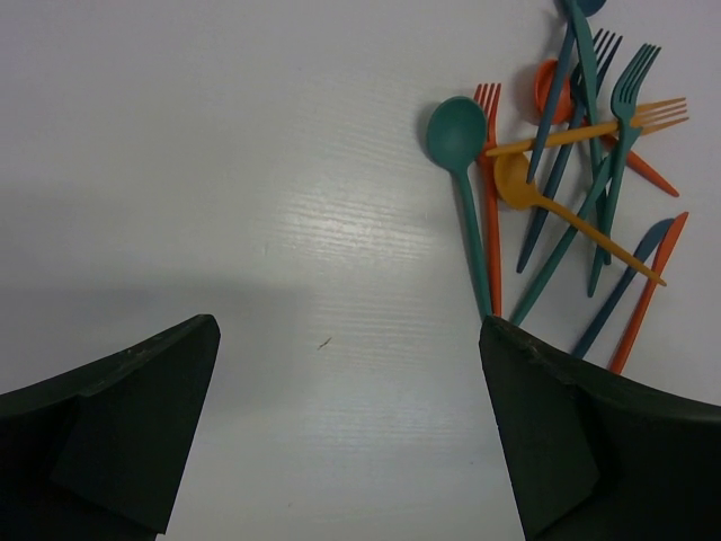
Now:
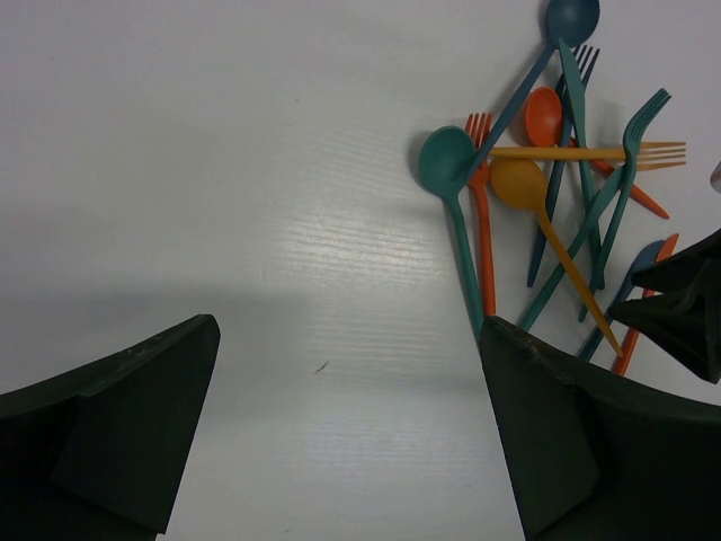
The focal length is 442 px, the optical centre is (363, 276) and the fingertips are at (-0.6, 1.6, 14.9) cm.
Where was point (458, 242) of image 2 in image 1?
[466, 217]
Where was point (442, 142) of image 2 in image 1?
[450, 113]
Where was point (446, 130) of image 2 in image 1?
[455, 100]
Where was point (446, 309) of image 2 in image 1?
[451, 284]
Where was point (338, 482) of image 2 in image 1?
[341, 459]
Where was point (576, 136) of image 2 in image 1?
[588, 116]
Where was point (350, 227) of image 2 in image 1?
[355, 200]
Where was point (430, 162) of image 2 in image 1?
[439, 134]
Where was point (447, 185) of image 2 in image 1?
[456, 158]
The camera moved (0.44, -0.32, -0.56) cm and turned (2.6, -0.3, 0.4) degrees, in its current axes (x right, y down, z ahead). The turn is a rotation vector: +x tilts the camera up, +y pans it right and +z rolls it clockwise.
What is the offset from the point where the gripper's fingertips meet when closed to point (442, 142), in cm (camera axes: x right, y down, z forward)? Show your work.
Same point in image 1: (450, 113)
Lens distortion: small
With the camera's turn undone = (450, 113) rotated by (-2.6, 0.3, -0.4) degrees = (450, 135)
Shift in x = 450 − 442 = 8 px, too small to triangulate
Depth ≈ 28.2 cm
Right of the camera = (x − centre x) × depth ÷ focal length = (442 − 363) × 28.2 ÷ 442 = 5.0 cm
Down from the camera = (y − centre y) × depth ÷ focal length = (142 − 276) × 28.2 ÷ 442 = -8.5 cm
From the fingertips = (right, down, depth) − fingertips = (5.0, -8.5, 28.2) − (-0.6, 1.6, 14.9) = (5.6, -10.1, 13.3) cm
Between the fingers? no
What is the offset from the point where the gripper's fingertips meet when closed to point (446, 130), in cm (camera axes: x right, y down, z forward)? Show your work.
Same point in image 1: (455, 100)
Lens distortion: small
With the camera's turn undone = (455, 100) rotated by (-2.6, 0.3, -0.4) degrees = (455, 122)
Shift in x = 455 − 446 = 9 px, too small to triangulate
Depth ≈ 28.0 cm
Right of the camera = (x − centre x) × depth ÷ focal length = (446 − 363) × 28.0 ÷ 442 = 5.3 cm
Down from the camera = (y − centre y) × depth ÷ focal length = (130 − 276) × 28.0 ÷ 442 = -9.2 cm
From the fingertips = (right, down, depth) − fingertips = (5.3, -9.2, 28.0) − (-0.6, 1.6, 14.9) = (5.9, -10.8, 13.1) cm
Between the fingers? no
